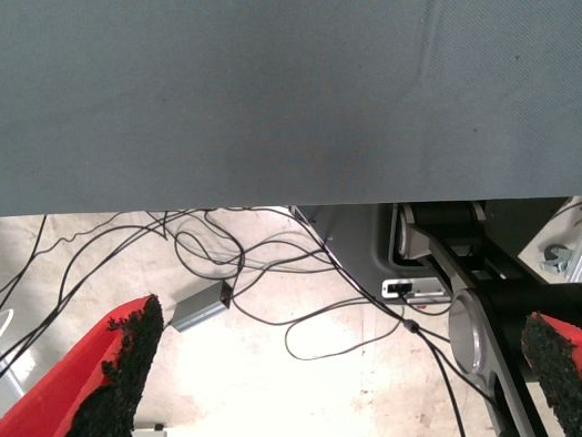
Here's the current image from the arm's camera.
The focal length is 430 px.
<question>Are the camera and the point at x=377, y=427 separated by more than 1 meter? Return a boolean.</question>
<answer>True</answer>
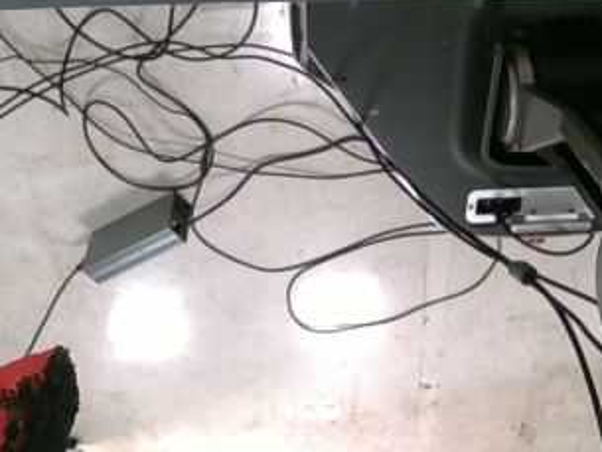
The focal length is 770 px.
<question>Are the camera and the point at x=308, y=192 separated by more than 0.65 meters? Return a boolean.</question>
<answer>True</answer>
